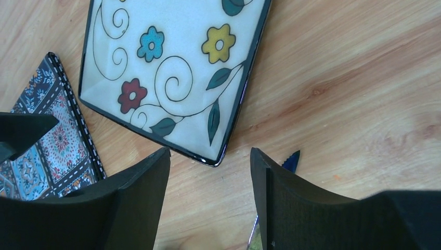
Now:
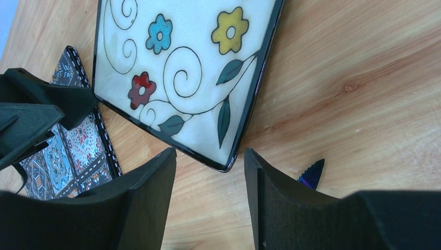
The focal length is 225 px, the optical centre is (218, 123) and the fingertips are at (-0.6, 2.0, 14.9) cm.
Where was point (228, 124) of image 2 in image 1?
[218, 125]
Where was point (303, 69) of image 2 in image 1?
[280, 77]
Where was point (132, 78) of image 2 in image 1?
[122, 84]
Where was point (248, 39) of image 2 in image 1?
[235, 51]
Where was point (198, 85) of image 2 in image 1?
[189, 90]
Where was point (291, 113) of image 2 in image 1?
[271, 114]
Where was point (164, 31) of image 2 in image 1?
[156, 41]
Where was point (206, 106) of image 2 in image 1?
[197, 109]
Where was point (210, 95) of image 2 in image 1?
[201, 99]
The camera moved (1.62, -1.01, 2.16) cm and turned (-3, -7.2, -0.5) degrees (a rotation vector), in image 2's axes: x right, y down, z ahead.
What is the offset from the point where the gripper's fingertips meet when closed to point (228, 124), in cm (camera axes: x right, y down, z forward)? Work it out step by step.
In image 1: (218, 125)
Lens distortion: small
With the camera's turn undone = (218, 125) rotated by (3, 7.2, 0.5) degrees = (246, 113)
Parallax in x = 246 − 228 = 18 px
Pixels from centre = 246 − 218 = 28 px
Depth = (focal length × move right − pixels from centre × move ahead) / parallax = (225 × 1.62 − 28 × 2.16) / 18 = (364.5 − 60.48) / 18 = 304.02 / 18 = 16.9 cm
Right of the camera = (x − centre x) × depth / focal length = (228 − 218) × 16.9 / 225 = 0.8 cm
Down from the camera = (y − centre y) × depth / focal length = (124 − 123) × 16.9 / 225 = 0.1 cm
Offset = (right, down, depth) − fingertips = (0.8, 0.1, 16.9) − (-0.6, 2.0, 14.9) = (1.4, -1.9, 2.0) cm
If I closed now, would that point be between the fingertips? no
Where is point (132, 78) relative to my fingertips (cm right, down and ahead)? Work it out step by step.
In image 1: (122, 84)
Lens distortion: small
With the camera's turn undone = (122, 84) rotated by (3, 7.2, 0.5) degrees = (153, 73)
Parallax in x = 153 − 132 = 21 px
Pixels from centre = 153 − 218 = -65 px
Depth = (focal length × move right − pixels from centre × move ahead) / parallax = (225 × 1.62 − (-65) × 2.16) / 21 = (364.5 − (-140.4)) / 21 = 504.9 / 21 = 24.0 cm
Right of the camera = (x − centre x) × depth / focal length = (132 − 218) × 24.0 / 225 = -9.2 cm
Down from the camera = (y − centre y) × depth / focal length = (78 − 123) × 24.0 / 225 = -4.8 cm
Offset = (right, down, depth) − fingertips = (-9.2, -4.8, 24.0) − (-0.6, 2.0, 14.9) = (-8.6, -6.8, 9.1) cm
If I closed now, would that point be between the fingertips? no
